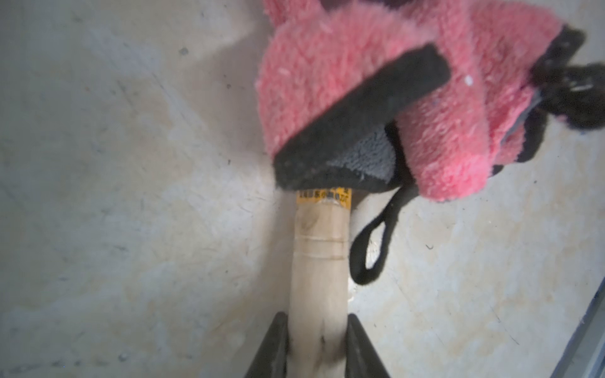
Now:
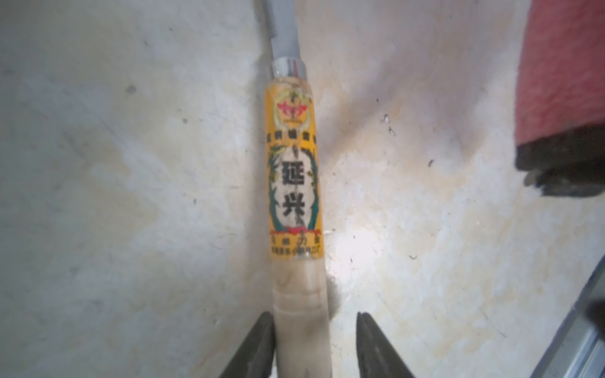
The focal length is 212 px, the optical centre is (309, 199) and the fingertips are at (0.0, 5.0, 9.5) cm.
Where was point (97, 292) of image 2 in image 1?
[124, 238]
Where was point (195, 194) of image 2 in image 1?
[229, 155]
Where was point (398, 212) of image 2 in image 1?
[416, 200]
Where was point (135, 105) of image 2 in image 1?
[185, 65]
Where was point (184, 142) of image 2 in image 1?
[225, 105]
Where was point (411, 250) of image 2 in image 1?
[428, 240]
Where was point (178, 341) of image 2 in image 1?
[196, 301]
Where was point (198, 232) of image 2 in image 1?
[228, 192]
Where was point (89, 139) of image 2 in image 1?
[140, 89]
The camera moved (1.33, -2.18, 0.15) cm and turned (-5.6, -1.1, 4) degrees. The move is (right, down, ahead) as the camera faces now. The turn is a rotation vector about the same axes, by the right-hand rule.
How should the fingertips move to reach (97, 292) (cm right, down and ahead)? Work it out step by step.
Match in image 1: (124, 238)
Lens distortion: small
With the camera's turn undone = (124, 238) rotated by (5.6, 1.1, -4) degrees = (136, 229)
Shift in y = 229 - 292 = -63 px
Pixels from centre = 229 - 199 = 30 px
Depth = (focal length * move down - pixels from centre * move ahead) / shift = (212 * (-2.18) - 30 * 0.15) / (-63) = (-462.16 - 4.5) / (-63) = -466.66 / (-63) = 7.4 cm
Right of the camera ≈ -7.5 cm
Down from the camera ≈ 3.0 cm
From the fingertips = (right, down, depth) - fingertips = (-7.5, 3.0, 7.4) - (0.0, 5.0, 9.5) = (-7.5, -2.0, -2.1) cm
Is that point where the fingertips would close? no
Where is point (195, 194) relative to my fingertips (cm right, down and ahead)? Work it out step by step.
Match in image 1: (229, 155)
Lens distortion: small
With the camera's turn undone = (229, 155) rotated by (5.6, 1.1, -4) degrees = (228, 139)
Shift in y = 139 - 194 = -55 px
Pixels from centre = 139 - 199 = -60 px
Depth = (focal length * move down - pixels from centre * move ahead) / shift = (212 * (-2.18) - (-60) * 0.15) / (-55) = (-462.16 - (-9)) / (-55) = -453.16 / (-55) = 8.2 cm
Right of the camera = (x - centre x) * depth / focal length = (195 - 309) * 8.2 / 212 = -4.4 cm
Down from the camera = (y - centre y) * depth / focal length = (194 - 199) * 8.2 / 212 = -0.2 cm
From the fingertips = (right, down, depth) - fingertips = (-4.4, -0.2, 8.2) - (0.0, 5.0, 9.5) = (-4.4, -5.2, -1.3) cm
Is that point where the fingertips would close? no
